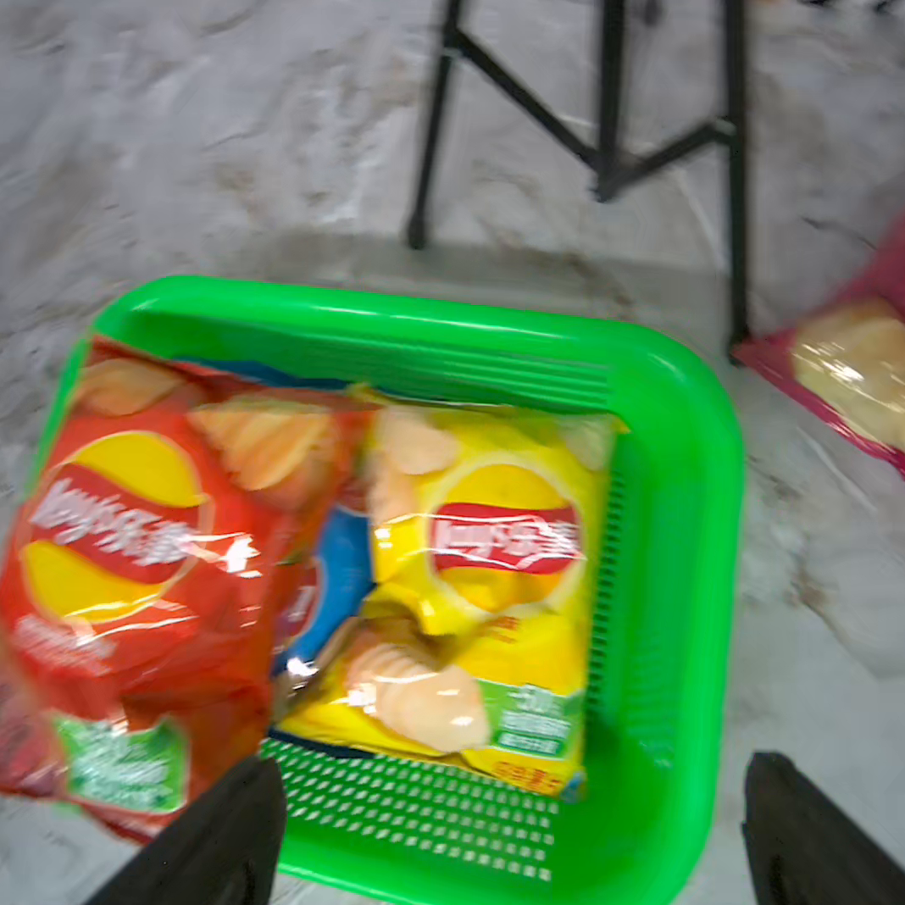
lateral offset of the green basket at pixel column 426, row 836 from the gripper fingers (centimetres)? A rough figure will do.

left: 4

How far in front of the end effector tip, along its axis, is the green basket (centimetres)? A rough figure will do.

11

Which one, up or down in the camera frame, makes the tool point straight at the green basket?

down

